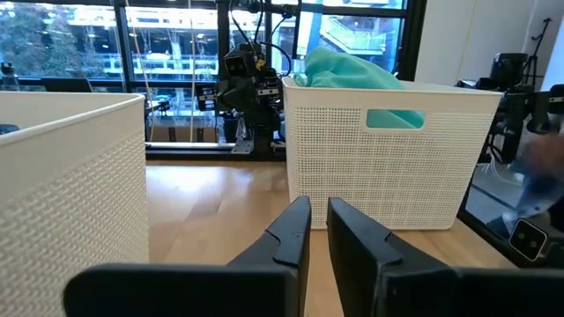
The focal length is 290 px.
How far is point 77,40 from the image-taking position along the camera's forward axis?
2683 millimetres

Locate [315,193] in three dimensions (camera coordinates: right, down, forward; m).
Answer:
(0.044, 0.046, 0.412)

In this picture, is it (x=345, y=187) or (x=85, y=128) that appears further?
(x=345, y=187)

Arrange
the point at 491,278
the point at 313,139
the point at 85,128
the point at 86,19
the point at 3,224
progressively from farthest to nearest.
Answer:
the point at 86,19
the point at 313,139
the point at 85,128
the point at 3,224
the point at 491,278

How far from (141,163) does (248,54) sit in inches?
16.32

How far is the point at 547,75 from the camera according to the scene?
9.477 feet

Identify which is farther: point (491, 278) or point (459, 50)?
point (459, 50)

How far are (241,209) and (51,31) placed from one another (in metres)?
3.254

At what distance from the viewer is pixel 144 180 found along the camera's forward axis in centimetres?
23.8

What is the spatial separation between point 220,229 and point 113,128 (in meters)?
0.298

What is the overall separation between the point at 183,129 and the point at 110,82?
0.824 metres

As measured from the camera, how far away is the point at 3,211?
0.331 feet

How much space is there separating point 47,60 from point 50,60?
1.19 inches

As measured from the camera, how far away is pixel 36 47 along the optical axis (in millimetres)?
2651

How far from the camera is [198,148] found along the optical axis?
2.696ft

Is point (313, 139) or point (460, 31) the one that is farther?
point (460, 31)

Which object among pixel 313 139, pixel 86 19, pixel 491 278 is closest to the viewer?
pixel 491 278

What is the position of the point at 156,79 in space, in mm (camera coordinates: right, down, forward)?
(-1295, -827, 2866)

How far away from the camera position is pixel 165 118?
3.026 meters

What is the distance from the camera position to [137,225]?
8.88 inches

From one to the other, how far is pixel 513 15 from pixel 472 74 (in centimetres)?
62.7

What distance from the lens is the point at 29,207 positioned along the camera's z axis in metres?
0.112

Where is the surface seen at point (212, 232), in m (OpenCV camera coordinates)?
(-0.110, 0.110, 0.438)
